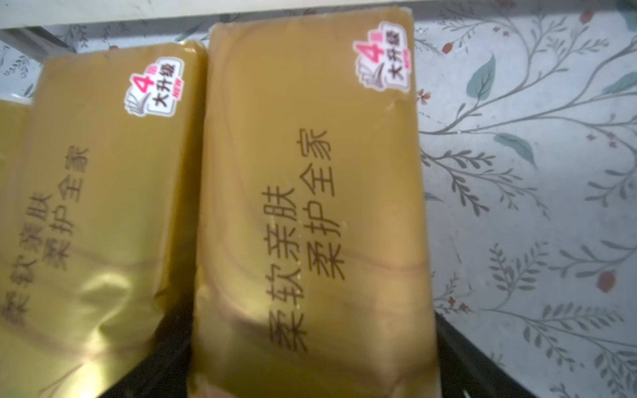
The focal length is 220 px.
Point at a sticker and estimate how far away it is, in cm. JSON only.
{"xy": [153, 94], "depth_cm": 8.9}
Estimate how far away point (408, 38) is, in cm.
7.9
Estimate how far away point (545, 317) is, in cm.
11.8
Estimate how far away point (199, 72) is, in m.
0.095
